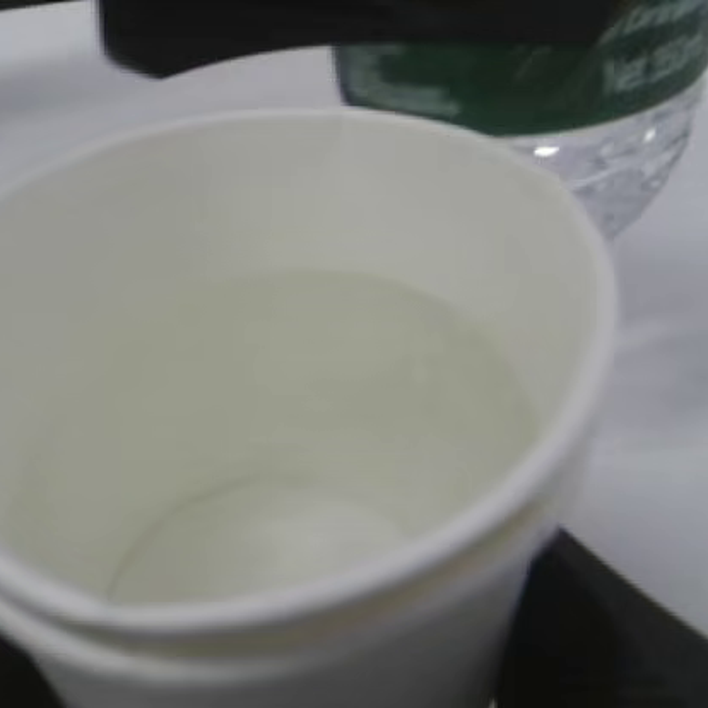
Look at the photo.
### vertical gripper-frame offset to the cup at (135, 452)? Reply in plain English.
Approximately 1.1 cm up.

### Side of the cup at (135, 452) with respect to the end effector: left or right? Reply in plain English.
Left, as far as I can tell.

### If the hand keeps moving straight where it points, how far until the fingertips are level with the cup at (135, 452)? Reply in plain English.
Around 1.2 cm to go.

